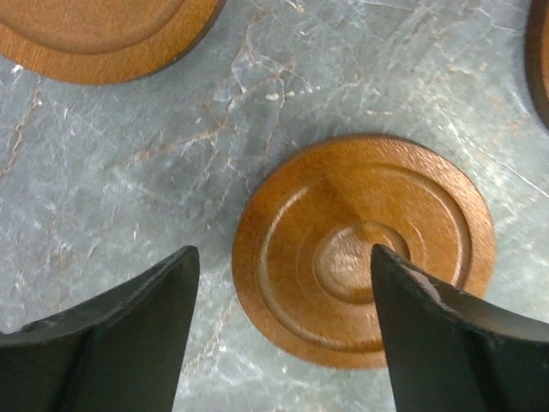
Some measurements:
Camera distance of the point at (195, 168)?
From where the picture was taken, the point at (195, 168) is about 15.6 cm away.

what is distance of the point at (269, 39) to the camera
The distance between the camera and the point at (269, 39) comes out to 13.6 cm.

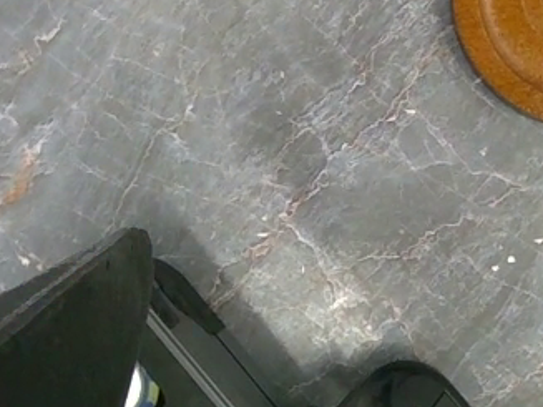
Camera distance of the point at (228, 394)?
From where the picture was taken, the point at (228, 394) is about 26.3 cm away.

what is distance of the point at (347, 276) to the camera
The distance between the camera and the point at (347, 276) comes out to 29.9 cm.

